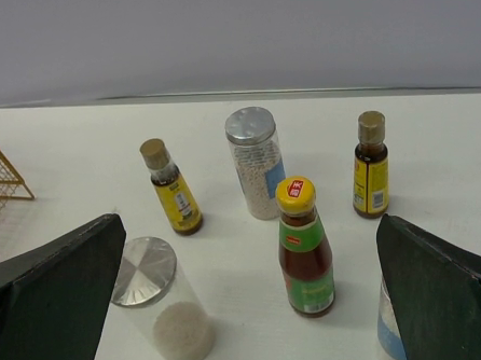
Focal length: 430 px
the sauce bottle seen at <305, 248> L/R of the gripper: right
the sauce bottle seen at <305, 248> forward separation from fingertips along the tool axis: 10.9 cm
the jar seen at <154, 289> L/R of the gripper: left
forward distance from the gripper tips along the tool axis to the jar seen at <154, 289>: 6.9 cm
